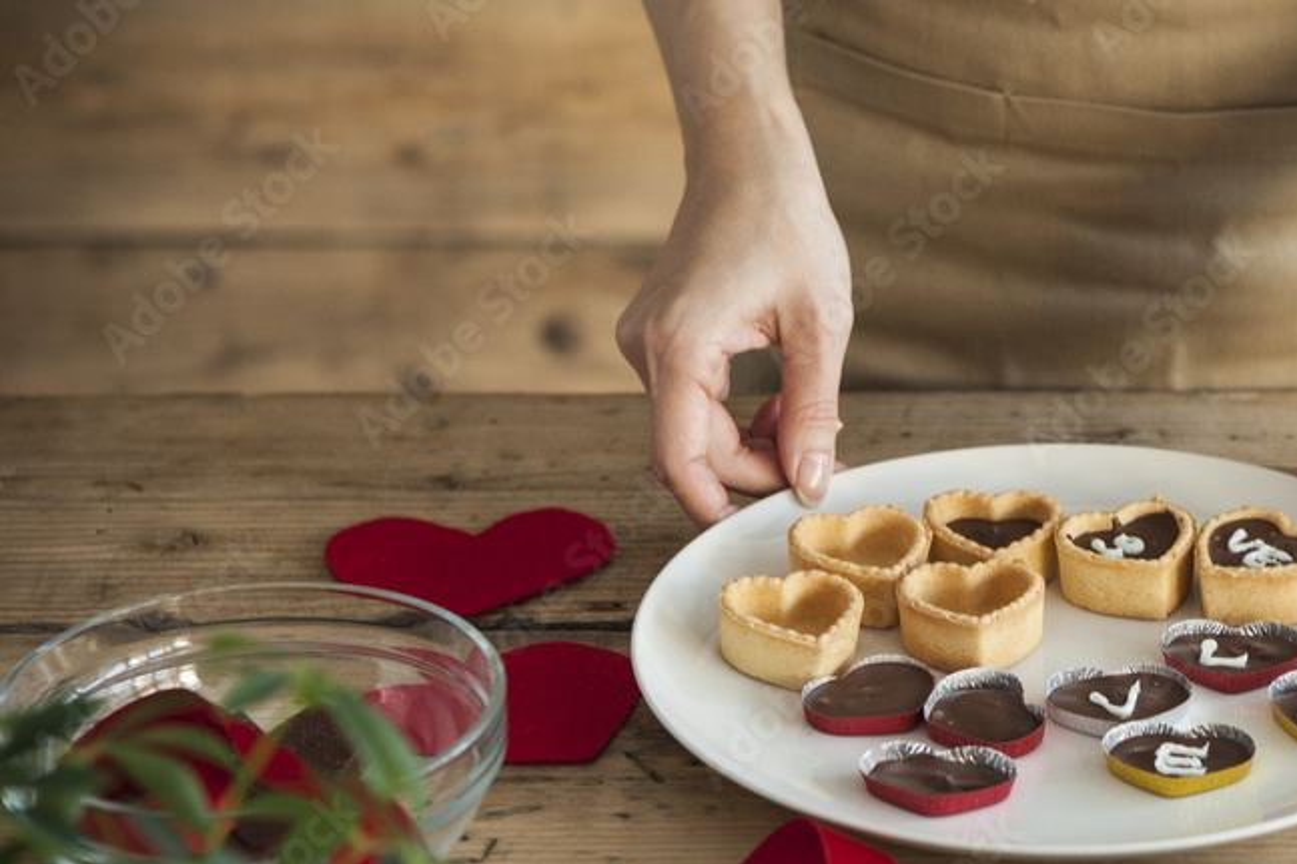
In this photo, does the chocolate-filled heart tart at 937,778 lie less than 50 cm from the point the shot was taken from?
(1) Yes (2) No
(2)
200 cm: is the point at 121,538 farther than that from the camera?
(1) No (2) Yes
(1)
Okay, the point at 995,413 versus the white ceramic plate: which one's closer to the camera?
(1) the point at 995,413 (2) the white ceramic plate
(2)
Depth to the point at 45,440, please.
(1) 55.0 cm (2) 102.5 cm
(2)
Estimate depth: the point at 7,556.
(1) 53.0 cm (2) 93.8 cm (3) 16.9 cm (4) 29.9 cm
(2)
